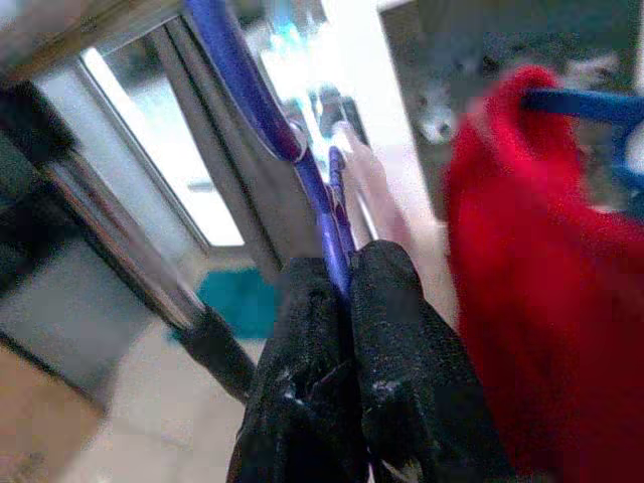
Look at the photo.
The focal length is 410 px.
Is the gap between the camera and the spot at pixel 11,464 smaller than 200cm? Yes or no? Yes.
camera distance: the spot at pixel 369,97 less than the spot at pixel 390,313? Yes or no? No.
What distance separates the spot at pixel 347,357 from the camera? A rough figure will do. 7cm.
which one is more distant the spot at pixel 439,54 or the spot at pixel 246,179 The spot at pixel 246,179.
